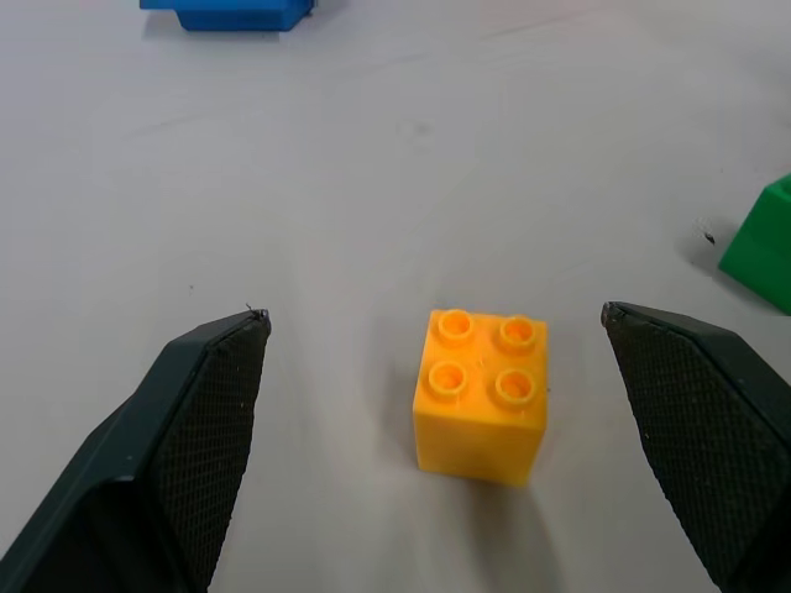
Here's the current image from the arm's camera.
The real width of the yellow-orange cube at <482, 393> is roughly 32 mm.
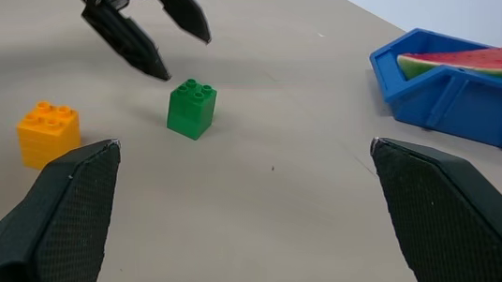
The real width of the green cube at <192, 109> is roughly 38 mm.
